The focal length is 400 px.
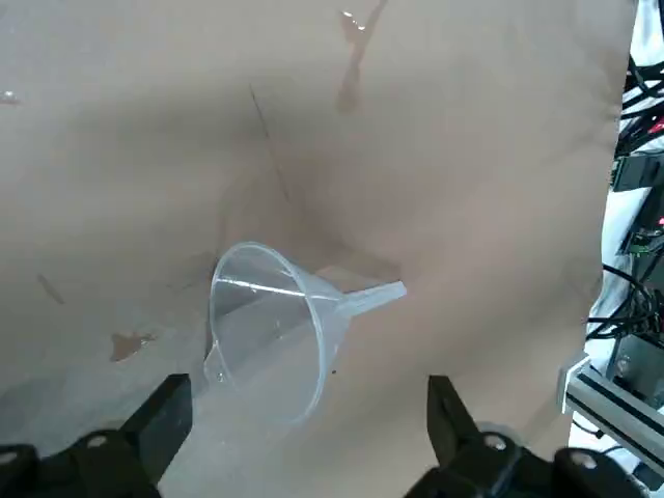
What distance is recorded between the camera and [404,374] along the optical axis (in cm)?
33.2

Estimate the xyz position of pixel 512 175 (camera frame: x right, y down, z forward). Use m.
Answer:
(0.133, -0.059, 0.300)

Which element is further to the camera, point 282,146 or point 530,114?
point 530,114

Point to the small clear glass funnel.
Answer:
(276, 326)

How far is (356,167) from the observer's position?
0.23 m

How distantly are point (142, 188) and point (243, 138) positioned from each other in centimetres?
5.3

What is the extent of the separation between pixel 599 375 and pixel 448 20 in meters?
0.45

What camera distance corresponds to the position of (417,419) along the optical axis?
36.9cm

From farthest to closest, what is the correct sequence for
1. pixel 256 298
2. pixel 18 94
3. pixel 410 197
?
pixel 410 197 > pixel 256 298 > pixel 18 94

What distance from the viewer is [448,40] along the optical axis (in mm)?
231

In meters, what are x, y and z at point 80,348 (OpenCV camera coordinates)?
(-0.127, 0.047, 0.201)

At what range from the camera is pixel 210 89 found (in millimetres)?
183

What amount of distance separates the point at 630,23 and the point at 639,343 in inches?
15.04

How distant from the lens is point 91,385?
211 millimetres

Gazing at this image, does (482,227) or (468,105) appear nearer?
(468,105)

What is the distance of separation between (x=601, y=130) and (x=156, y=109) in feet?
1.11

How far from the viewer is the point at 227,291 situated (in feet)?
0.74

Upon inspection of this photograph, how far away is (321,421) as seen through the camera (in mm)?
307
